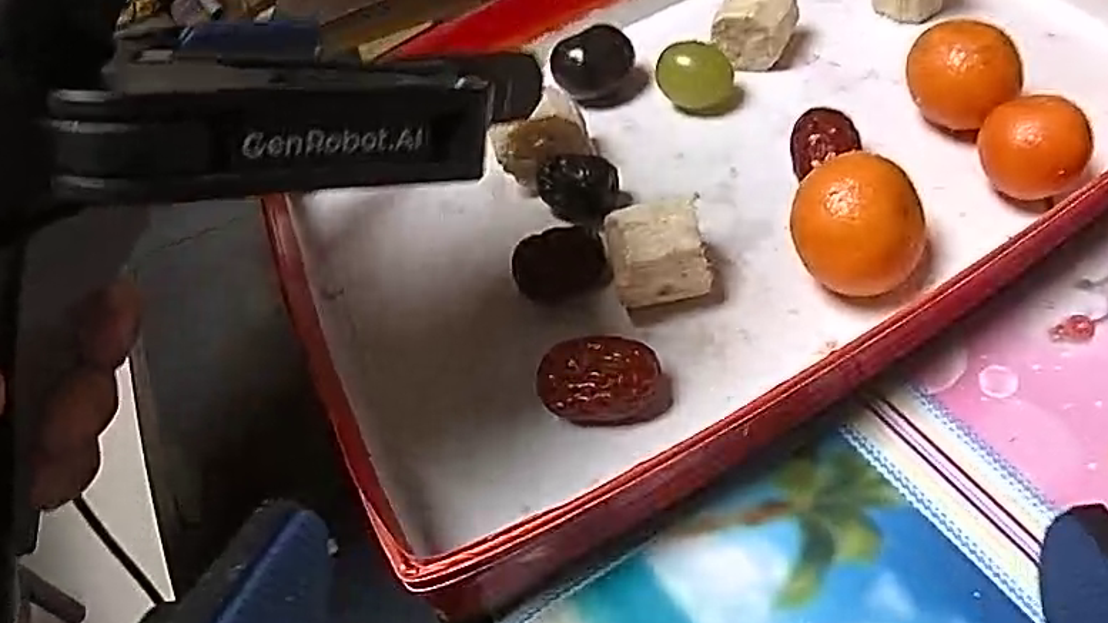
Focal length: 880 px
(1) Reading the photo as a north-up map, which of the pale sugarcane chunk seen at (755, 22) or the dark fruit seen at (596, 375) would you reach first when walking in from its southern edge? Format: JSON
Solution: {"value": "the dark fruit"}
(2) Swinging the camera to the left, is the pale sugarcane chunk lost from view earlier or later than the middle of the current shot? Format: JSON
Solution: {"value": "earlier"}
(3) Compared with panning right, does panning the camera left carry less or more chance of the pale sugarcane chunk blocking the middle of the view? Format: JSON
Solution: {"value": "less"}
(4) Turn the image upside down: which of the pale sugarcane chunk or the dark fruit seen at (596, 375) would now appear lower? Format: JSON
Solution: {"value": "the pale sugarcane chunk"}
